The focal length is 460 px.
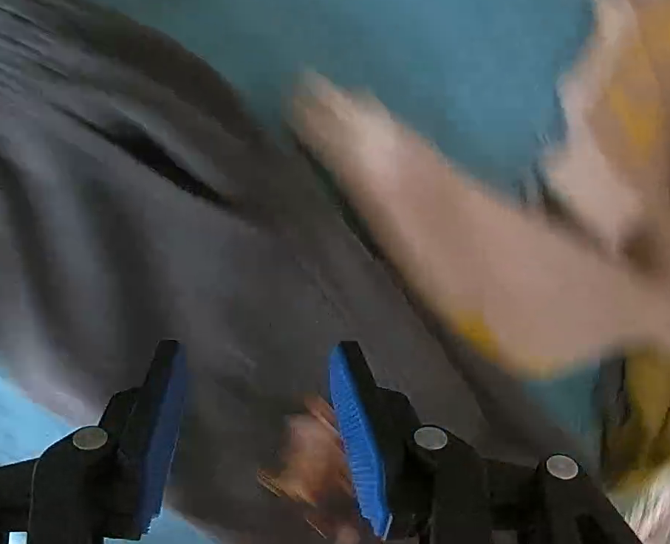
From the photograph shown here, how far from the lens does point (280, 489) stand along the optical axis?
23.3 centimetres

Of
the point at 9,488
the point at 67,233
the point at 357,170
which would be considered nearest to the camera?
the point at 9,488

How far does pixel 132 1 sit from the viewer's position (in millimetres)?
199

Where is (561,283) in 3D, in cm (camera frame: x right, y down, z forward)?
(15.8, 1.0, 28.8)

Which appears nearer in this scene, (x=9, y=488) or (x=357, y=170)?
(x=9, y=488)

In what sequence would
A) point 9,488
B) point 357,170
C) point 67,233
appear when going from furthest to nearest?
1. point 357,170
2. point 67,233
3. point 9,488

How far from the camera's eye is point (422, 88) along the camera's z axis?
10.76 inches

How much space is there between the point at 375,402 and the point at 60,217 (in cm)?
14.3

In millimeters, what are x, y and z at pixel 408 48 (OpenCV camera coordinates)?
(51, -141, 264)

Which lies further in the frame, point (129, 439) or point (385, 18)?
point (385, 18)

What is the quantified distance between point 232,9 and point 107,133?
12.0cm

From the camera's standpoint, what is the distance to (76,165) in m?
0.15

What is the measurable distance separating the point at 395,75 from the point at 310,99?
0.06 metres

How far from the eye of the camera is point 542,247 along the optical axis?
282 millimetres

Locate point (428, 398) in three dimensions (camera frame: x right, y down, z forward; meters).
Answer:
(0.060, 0.079, 0.273)

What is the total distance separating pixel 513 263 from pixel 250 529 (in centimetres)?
22.6

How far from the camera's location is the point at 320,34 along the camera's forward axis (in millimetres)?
242

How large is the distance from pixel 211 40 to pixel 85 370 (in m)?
0.18

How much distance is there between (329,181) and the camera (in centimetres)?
25.2

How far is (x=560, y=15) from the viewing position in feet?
1.01

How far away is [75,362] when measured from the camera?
168 millimetres

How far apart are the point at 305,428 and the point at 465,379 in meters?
0.12

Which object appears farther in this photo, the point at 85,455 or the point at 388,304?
the point at 388,304
